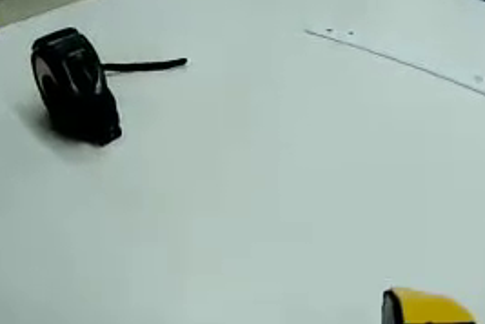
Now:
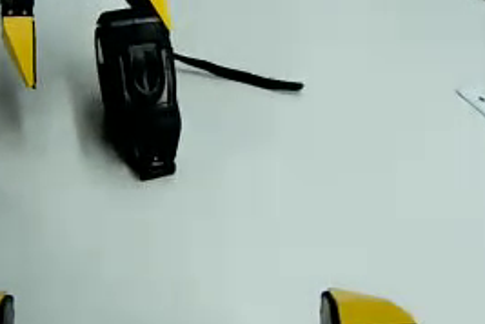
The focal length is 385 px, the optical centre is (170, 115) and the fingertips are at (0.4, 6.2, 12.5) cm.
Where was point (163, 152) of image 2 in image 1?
[112, 121]
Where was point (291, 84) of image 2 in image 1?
[177, 61]
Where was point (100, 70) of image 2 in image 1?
[42, 80]
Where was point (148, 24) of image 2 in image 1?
[73, 37]
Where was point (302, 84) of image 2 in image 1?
[186, 59]
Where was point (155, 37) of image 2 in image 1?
[82, 44]
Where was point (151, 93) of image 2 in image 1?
[93, 81]
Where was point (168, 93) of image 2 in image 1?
[101, 82]
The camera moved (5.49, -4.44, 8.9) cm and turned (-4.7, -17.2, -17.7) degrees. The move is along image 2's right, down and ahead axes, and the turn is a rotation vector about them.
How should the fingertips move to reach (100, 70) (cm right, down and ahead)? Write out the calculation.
Same point in image 1: (42, 80)
Lens distortion: small
Corrected for the turn = (42, 80) rotated by (4.7, 17.2, 17.7) degrees = (180, 32)
Parallax in x = 180 - 100 = 80 px
Pixels from centre = 180 - 170 = 10 px
Depth = (focal length * move right - pixels from centre * move ahead) / parallax = (385 * 5.49 - 10 * 8.9) / 80 = (2113.65 - 89) / 80 = 2024.65 / 80 = 25.3 cm
Right of the camera = (x - centre x) * depth / focal length = (100 - 170) * 25.3 / 385 = -4.6 cm
Down from the camera = (y - centre y) * depth / focal length = (70 - 115) * 25.3 / 385 = -3.0 cm
Offset = (right, down, depth) - fingertips = (-4.6, -3.0, 25.3) - (0.4, 6.2, 12.5) = (-5.0, -9.2, 12.8) cm
Between the fingers? no
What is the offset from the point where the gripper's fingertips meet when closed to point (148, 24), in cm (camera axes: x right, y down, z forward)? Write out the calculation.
Same point in image 1: (73, 37)
Lens distortion: small
Corrected for the turn = (73, 37) rotated by (4.7, 17.2, 17.7) degrees = (221, -3)
Parallax in x = 221 - 148 = 73 px
Pixels from centre = 221 - 170 = 51 px
Depth = (focal length * move right - pixels from centre * move ahead) / parallax = (385 * 5.49 - 51 * 8.9) / 73 = (2113.65 - 453.9) / 73 = 1659.75 / 73 = 22.7 cm
Right of the camera = (x - centre x) * depth / focal length = (148 - 170) * 22.7 / 385 = -1.3 cm
Down from the camera = (y - centre y) * depth / focal length = (24 - 115) * 22.7 / 385 = -5.4 cm
Offset = (right, down, depth) - fingertips = (-1.3, -5.4, 22.7) - (0.4, 6.2, 12.5) = (-1.7, -11.6, 10.2) cm
Between the fingers? no
